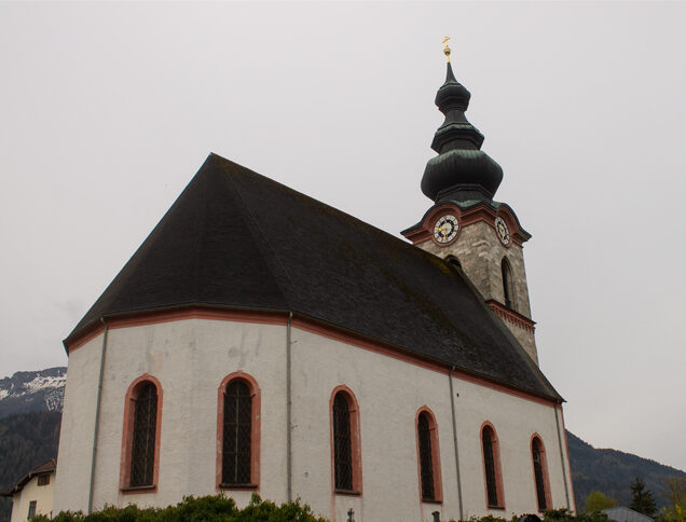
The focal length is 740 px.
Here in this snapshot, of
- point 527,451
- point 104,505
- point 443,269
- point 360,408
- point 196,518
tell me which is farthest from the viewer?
point 443,269

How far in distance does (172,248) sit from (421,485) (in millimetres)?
9775

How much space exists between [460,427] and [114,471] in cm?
1095

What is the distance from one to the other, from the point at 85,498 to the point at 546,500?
16.6 m

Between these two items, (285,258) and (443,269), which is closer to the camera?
(285,258)

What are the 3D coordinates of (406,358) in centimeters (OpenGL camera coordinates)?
(189, -292, -2212)

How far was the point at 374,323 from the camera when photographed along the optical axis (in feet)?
72.1

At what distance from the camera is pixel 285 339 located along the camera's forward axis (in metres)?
18.6

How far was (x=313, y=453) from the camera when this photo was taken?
18.1 meters

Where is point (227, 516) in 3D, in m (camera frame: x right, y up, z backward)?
(-2.19, -4.81, -13.94)

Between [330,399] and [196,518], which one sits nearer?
[196,518]

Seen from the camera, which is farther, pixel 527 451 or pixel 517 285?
pixel 517 285

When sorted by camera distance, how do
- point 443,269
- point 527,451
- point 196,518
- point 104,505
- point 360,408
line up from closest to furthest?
1. point 196,518
2. point 104,505
3. point 360,408
4. point 527,451
5. point 443,269

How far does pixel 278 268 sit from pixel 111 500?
728cm

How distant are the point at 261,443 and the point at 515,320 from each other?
61.7 ft

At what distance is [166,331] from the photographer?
18.1 meters

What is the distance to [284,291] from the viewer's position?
19328 millimetres

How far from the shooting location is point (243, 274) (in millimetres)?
19469

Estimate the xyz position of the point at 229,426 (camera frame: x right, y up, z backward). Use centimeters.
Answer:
(-267, -389, -1738)

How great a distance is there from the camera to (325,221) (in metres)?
26.5

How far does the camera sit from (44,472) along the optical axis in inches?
1372

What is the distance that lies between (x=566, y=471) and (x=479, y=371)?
23.0 feet

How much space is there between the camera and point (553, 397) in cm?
2884
